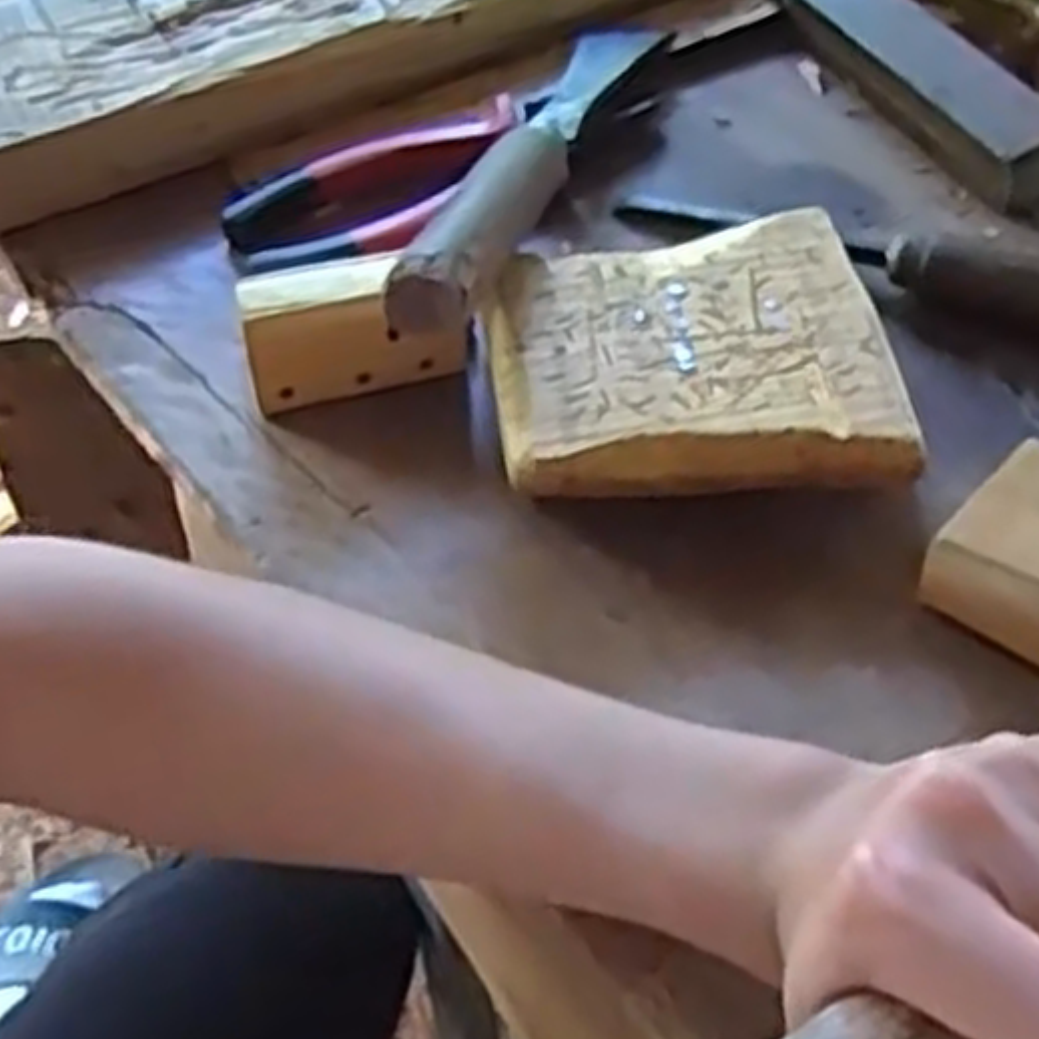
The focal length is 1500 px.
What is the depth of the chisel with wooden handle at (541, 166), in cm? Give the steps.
Endpoints: (619, 28), (400, 337)
True size: about 14.5 cm
Size in the image = sqrt((619 - 400)^2 + (337 - 28)^2) = 379 px
Distance from the camera = focal length * true size / size in the image = 1500 * 14.5 / 379 = 57.4 cm
